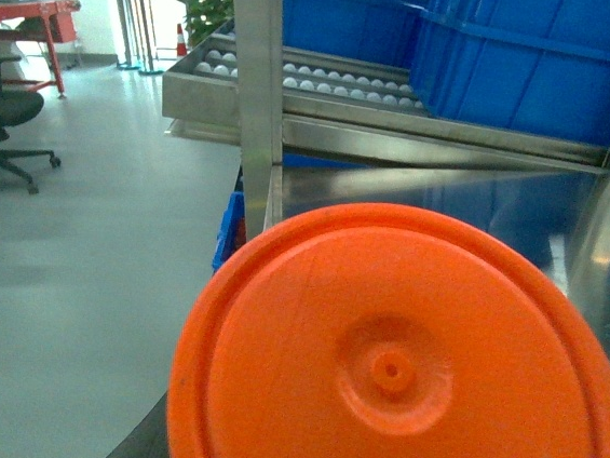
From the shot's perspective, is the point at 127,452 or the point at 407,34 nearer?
the point at 127,452

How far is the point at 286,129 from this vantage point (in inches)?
27.09

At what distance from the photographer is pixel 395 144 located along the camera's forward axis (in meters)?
0.713

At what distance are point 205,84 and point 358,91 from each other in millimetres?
384

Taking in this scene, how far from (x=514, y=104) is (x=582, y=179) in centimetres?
17.6

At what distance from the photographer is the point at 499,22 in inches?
27.78

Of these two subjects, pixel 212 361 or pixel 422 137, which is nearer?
pixel 212 361

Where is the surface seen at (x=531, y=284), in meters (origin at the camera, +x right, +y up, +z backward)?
(0.039, -0.010, -0.075)

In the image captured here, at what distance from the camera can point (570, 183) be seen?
2.283 feet

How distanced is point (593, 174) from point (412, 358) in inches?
32.05

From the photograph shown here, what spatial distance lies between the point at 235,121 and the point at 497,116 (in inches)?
18.39

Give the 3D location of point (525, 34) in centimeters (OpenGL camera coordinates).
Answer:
(36.2, 32.2, -71.1)

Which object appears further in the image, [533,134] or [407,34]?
[407,34]

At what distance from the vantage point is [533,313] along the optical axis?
73 millimetres

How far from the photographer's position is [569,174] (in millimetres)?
727

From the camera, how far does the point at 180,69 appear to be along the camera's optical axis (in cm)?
75.6

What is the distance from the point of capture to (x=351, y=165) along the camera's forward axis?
2.425 ft
